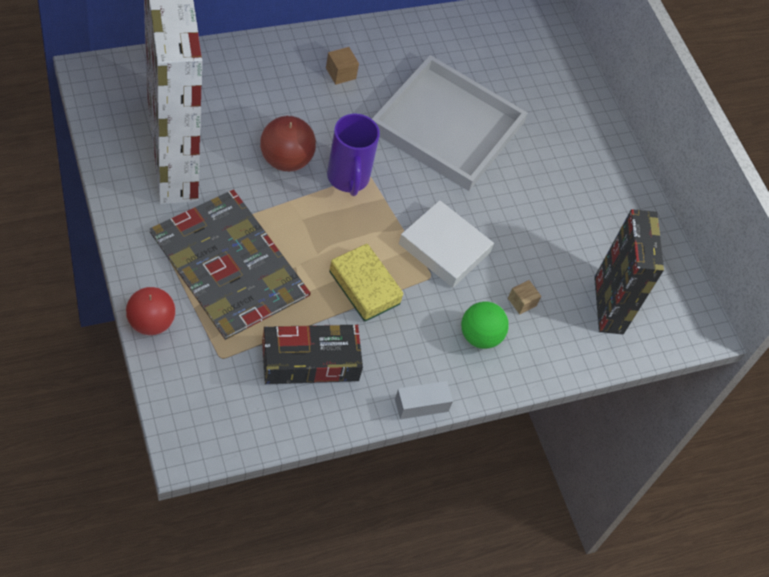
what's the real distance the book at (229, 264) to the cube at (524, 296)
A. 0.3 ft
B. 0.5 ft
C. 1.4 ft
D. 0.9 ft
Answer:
C. 1.4 ft
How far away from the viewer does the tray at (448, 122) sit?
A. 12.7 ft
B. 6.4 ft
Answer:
B. 6.4 ft
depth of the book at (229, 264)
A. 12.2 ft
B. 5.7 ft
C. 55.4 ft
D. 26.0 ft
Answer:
B. 5.7 ft
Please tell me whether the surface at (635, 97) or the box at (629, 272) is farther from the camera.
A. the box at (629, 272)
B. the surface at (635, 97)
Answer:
B. the surface at (635, 97)
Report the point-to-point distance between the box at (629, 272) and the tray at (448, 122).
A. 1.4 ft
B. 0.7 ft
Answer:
A. 1.4 ft
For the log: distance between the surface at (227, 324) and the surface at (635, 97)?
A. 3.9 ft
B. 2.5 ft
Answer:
B. 2.5 ft
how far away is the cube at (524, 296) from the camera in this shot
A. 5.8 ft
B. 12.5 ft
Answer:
A. 5.8 ft
